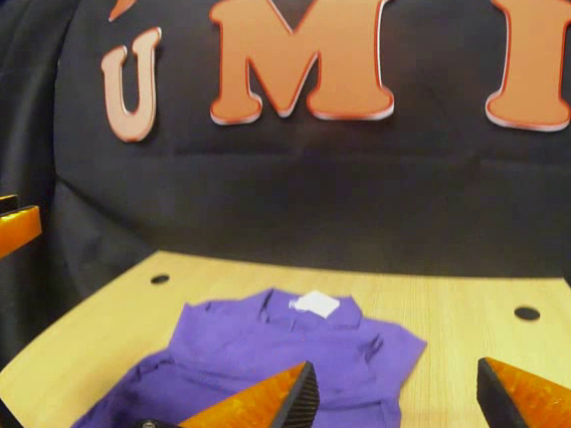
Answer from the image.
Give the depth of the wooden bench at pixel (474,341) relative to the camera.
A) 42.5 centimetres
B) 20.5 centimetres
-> A)
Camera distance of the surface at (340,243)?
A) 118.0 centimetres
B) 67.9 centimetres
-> B)
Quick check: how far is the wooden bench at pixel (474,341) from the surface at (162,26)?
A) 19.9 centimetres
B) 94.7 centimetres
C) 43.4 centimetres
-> B)
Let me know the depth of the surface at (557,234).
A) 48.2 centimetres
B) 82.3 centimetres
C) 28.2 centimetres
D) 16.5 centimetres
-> A)
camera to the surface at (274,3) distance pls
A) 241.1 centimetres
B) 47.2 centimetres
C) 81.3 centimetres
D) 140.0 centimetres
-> B)
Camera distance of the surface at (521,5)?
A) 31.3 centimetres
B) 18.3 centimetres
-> A)
